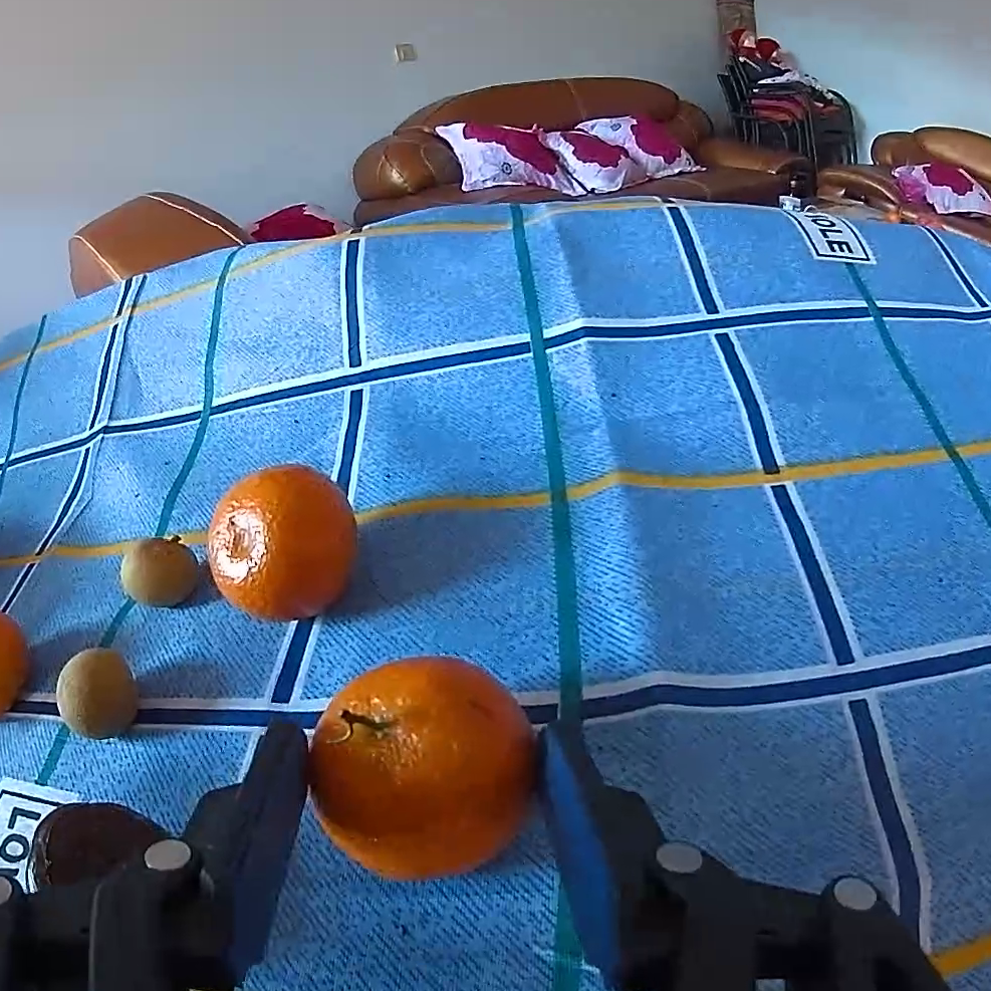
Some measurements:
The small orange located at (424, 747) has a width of 0.043 m.
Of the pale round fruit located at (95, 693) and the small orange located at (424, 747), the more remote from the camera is the pale round fruit.
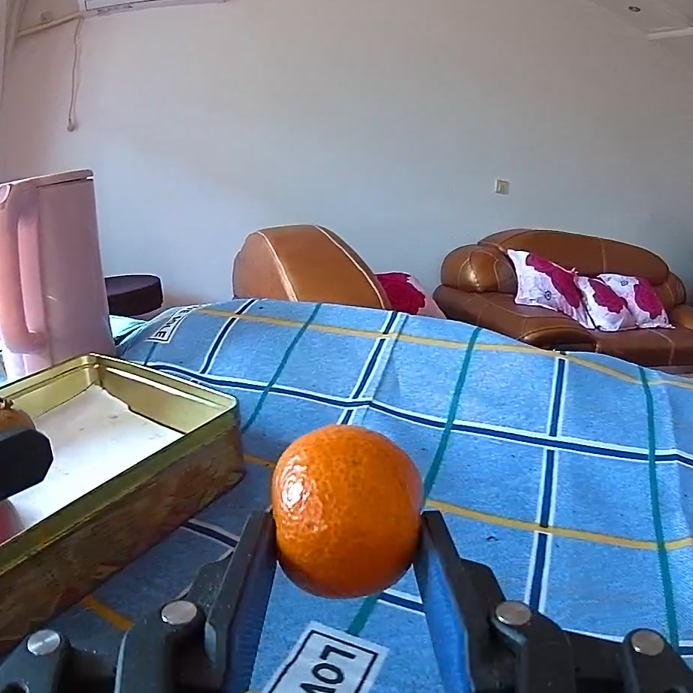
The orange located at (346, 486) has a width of 0.035 m.
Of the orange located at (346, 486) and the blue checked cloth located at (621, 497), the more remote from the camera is the blue checked cloth.
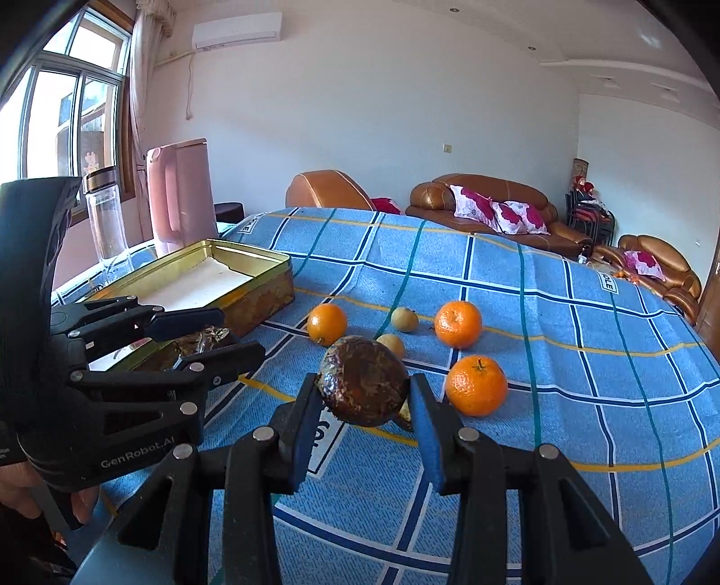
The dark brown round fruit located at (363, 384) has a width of 0.037 m.
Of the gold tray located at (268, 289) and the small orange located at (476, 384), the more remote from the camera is the gold tray.
